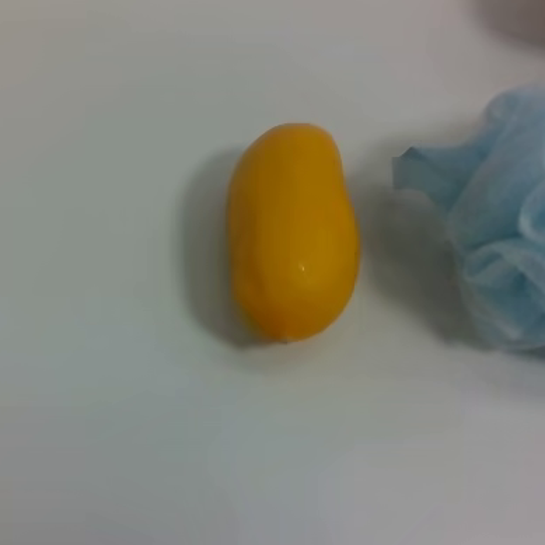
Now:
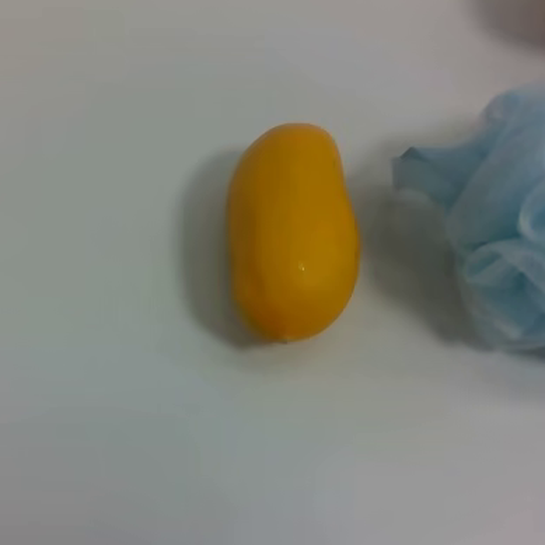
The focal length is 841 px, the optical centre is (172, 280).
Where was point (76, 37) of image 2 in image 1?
[78, 267]
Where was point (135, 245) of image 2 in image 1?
[172, 477]
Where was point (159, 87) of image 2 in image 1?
[167, 304]
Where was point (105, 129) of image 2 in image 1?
[122, 357]
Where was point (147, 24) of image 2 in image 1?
[145, 241]
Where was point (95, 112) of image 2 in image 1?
[110, 341]
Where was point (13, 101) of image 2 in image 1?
[27, 344]
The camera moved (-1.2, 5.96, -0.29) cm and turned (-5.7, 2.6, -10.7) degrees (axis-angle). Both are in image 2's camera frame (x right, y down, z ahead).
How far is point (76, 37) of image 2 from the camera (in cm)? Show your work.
Same point in image 1: (78, 267)
Lens distortion: small
Without the rotation = (78, 267) rotated by (5.7, -2.6, 10.7) degrees = (50, 162)
Disparity in y = 162 − 37 = 125 px
Pixels from centre = 162 − 280 = -118 px
Depth = (focal length × move down − pixels from centre × move ahead) / disparity = (841 × 5.96 − (-118) × (-0.29)) / 125 = (5012.36 − 34.22) / 125 = 4978.14 / 125 = 39.8 cm
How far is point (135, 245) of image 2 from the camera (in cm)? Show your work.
Same point in image 1: (172, 477)
Lens distortion: small
Without the rotation = (172, 477) rotated by (5.7, -2.6, 10.7) degrees = (106, 384)
Disparity in y = 384 − 245 = 139 px
Pixels from centre = 384 − 280 = 104 px
Depth = (focal length × move down − pixels from centre × move ahead) / disparity = (841 × 5.96 − 104 × (-0.29)) / 139 = (5012.36 − (-30.16)) / 139 = 5042.52 / 139 = 36.3 cm
